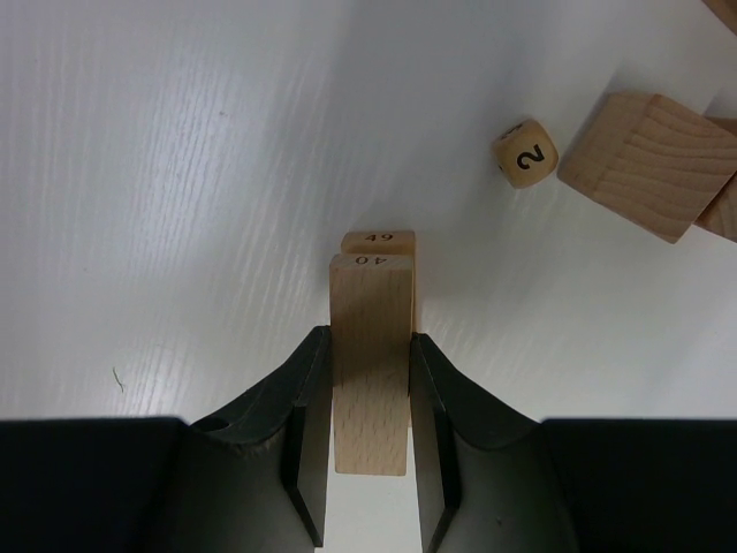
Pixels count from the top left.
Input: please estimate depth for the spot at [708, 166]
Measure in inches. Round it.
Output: Depth: 5in.
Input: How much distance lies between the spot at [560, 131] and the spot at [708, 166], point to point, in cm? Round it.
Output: Approximately 4cm.
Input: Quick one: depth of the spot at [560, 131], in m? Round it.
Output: Roughly 0.14m from the viewpoint.
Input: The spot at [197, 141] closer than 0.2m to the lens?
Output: yep
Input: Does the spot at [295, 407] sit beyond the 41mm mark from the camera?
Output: yep
